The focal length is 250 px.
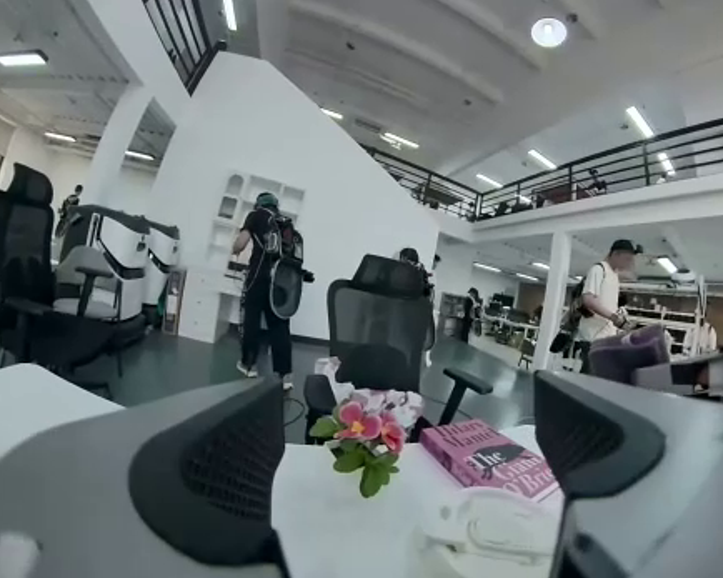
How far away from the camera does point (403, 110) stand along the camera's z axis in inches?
237.95

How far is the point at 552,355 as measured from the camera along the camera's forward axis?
324.7 centimetres

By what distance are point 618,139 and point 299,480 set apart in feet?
25.81

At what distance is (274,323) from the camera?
7.040 ft

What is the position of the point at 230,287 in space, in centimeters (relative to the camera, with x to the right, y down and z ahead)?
(-130.4, 0.3, 247.0)

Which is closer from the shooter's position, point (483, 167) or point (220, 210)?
point (220, 210)

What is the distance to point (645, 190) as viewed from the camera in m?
1.69

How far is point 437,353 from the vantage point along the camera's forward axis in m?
4.29

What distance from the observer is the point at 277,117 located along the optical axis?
2.85 m

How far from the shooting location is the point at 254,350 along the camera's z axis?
83.09 inches

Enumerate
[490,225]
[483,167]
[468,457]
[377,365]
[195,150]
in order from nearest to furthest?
[468,457]
[377,365]
[195,150]
[490,225]
[483,167]

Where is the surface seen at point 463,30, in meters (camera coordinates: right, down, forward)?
(1.823, -5.290, 3.268)

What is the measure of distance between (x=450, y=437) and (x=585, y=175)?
16.862ft

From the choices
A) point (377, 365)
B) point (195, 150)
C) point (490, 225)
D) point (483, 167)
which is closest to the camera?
point (377, 365)

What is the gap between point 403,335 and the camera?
1.18 m

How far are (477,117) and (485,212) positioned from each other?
2.84 metres

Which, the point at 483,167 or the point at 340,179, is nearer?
the point at 340,179

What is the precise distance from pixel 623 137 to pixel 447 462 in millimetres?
7657

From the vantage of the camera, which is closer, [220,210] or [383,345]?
[383,345]

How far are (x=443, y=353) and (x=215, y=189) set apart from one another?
4.32 metres

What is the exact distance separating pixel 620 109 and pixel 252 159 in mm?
6925

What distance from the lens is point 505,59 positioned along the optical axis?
3532 mm

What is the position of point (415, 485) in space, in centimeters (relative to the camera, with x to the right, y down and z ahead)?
(7.0, 31.0, 34.1)
